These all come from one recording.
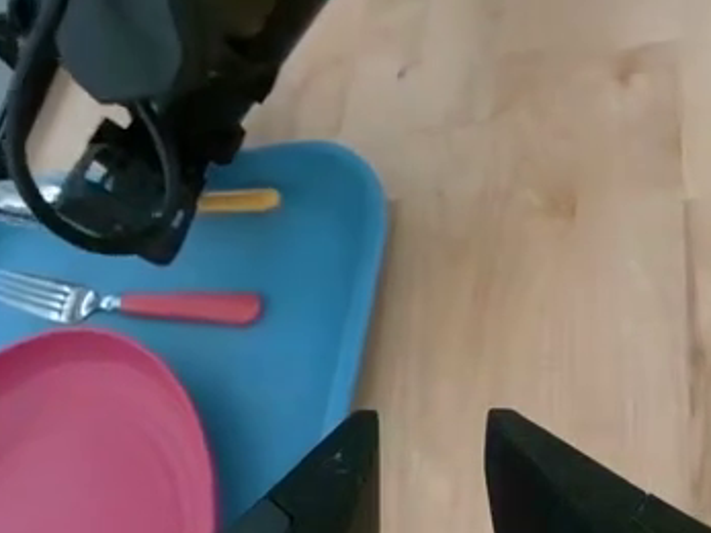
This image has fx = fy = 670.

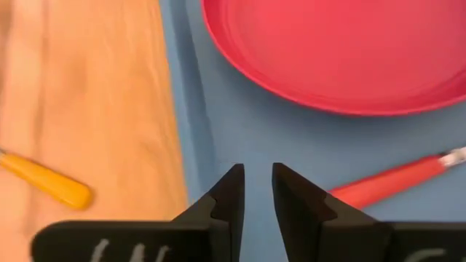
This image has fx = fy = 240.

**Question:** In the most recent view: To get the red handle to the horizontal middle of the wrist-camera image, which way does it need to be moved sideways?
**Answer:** left

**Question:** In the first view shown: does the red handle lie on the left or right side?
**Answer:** left

